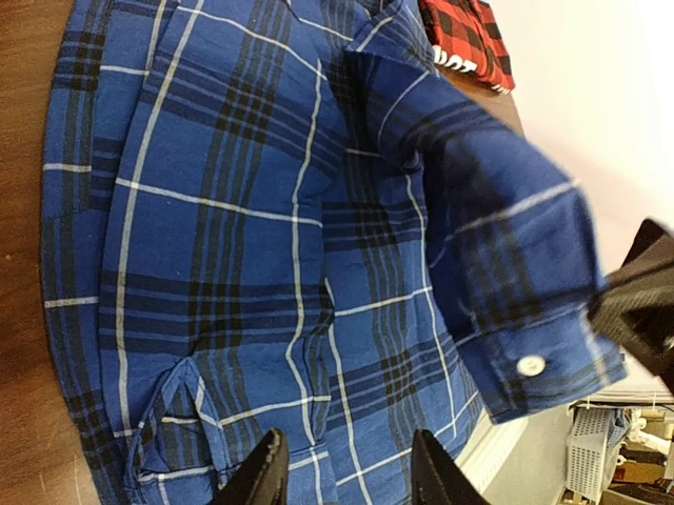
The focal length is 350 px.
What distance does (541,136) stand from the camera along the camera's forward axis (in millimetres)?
637

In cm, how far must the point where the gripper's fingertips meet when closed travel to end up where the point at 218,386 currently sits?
10.8

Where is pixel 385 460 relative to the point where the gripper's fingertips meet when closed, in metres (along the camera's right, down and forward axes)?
(0.030, 0.099, 0.151)

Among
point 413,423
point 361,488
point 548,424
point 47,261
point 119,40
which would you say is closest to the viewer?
point 47,261

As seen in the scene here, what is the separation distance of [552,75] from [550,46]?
65mm

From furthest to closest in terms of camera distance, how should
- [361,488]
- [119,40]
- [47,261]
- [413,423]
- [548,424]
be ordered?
[548,424] > [413,423] > [361,488] > [119,40] > [47,261]

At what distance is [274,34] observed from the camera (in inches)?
8.29

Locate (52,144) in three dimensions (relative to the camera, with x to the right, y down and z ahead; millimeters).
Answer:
(-143, -58, 125)

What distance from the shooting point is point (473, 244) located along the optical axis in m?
0.148

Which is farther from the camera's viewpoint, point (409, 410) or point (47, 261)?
point (409, 410)

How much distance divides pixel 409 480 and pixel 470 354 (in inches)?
5.97

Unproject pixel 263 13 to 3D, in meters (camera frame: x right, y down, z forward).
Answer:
(-0.059, -0.180, 0.208)

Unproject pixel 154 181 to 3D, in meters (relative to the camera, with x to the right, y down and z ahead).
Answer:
(-0.099, -0.042, 0.162)

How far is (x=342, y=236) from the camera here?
253 millimetres

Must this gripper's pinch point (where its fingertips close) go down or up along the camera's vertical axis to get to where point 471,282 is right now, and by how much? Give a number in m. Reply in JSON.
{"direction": "up", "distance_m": 0.044}

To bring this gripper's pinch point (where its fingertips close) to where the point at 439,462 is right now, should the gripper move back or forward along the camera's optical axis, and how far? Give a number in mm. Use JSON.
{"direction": "back", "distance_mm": 21}

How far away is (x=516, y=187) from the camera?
132 mm

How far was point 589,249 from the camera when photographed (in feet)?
0.408

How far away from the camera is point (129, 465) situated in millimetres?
125

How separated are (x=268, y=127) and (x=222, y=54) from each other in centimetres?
5.7

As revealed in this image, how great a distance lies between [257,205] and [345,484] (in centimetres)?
20.4

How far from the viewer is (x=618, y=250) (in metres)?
0.579

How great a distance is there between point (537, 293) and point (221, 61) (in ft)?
0.703

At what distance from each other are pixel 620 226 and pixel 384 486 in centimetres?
66.5

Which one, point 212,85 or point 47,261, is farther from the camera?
point 212,85

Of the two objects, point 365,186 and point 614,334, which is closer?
point 614,334

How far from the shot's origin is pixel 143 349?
0.150 meters
